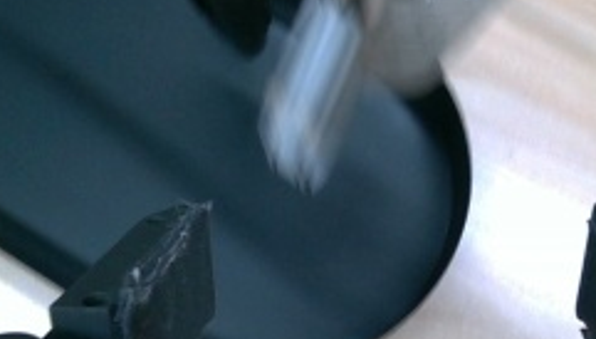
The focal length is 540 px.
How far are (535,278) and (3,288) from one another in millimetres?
216

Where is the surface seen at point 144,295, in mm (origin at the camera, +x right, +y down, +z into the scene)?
(-20, 17, 74)

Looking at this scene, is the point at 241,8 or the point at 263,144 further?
the point at 263,144

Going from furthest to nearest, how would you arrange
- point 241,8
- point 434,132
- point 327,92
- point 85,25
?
point 85,25
point 434,132
point 241,8
point 327,92

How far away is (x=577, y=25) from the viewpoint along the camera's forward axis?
25.0 cm

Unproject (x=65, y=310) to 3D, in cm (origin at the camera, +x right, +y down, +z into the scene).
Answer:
(-2.8, 1.7, 6.7)

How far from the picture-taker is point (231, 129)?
0.785 ft

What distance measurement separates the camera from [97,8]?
0.860 ft

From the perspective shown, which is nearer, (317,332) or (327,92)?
(327,92)

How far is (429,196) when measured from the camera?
0.224 meters

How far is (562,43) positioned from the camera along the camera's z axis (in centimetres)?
24.7

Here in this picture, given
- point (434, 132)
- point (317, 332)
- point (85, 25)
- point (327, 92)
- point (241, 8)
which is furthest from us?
point (85, 25)

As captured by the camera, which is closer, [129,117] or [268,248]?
[268,248]

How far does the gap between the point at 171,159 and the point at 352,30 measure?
0.116 meters

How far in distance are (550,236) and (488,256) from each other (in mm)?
29

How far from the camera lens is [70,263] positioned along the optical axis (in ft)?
0.735

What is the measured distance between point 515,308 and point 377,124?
0.097 metres

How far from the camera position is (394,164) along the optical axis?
23.0cm

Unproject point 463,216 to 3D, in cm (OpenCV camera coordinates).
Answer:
(6.4, 1.8, 20.1)

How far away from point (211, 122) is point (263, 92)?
0.026 meters

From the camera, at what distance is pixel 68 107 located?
248mm

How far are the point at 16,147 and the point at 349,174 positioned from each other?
0.469ft

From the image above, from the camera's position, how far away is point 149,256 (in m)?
0.080
